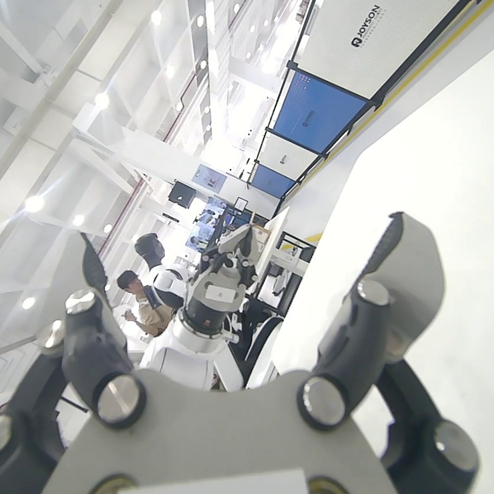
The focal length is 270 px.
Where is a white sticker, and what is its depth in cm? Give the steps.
Location: (219, 294)
Opposite edges: (205, 291), (234, 296)
Apparent size = sqrt((234 - 205)^2 + (296 - 291)^2) = 29 px
Actual size: about 4.0 cm
Depth = focal length * actual size / apparent size = 270 * 4.0 / 29 = 37.2 cm
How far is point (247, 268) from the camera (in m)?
0.365
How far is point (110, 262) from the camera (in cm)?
732.1
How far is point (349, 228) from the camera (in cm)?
55.9
